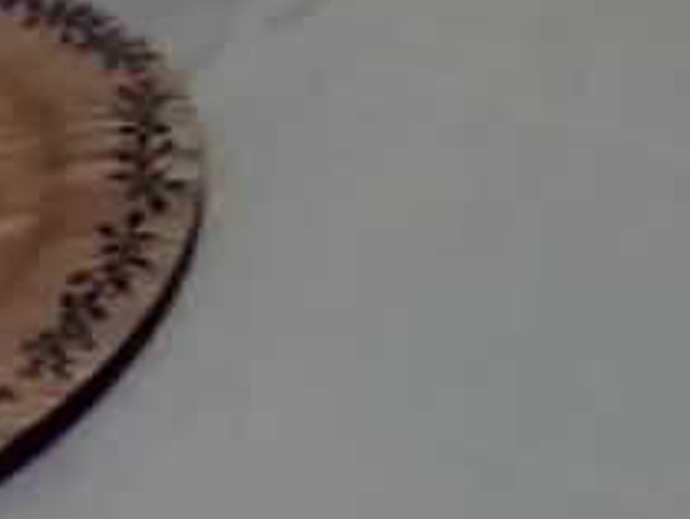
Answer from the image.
From where the camera sits, does pixel <47, 31> lie nearer than pixel <31, 190>? Answer yes or no.
Answer: No.
i need the depth for pixel <543, 325>
Reply in plain English.
Answer: The distance from the camera to pixel <543, 325> is 15.4 inches.
i need the depth for pixel <100, 467>
Reply in plain English.
Answer: Pixel <100, 467> sits 13.5 inches from the camera.
How far is pixel <427, 487> from where the picture was taken? Reply in plain English.
Answer: Looking through the camera, pixel <427, 487> is about 13.4 inches away.
Report the depth value at pixel <269, 246>. Reply in plain English.
Answer: The estimated depth of pixel <269, 246> from the camera is 16.4 inches.
Give me the range from the camera to pixel <153, 160>. Reply in plain English.
Answer: Looking through the camera, pixel <153, 160> is about 17.1 inches away.
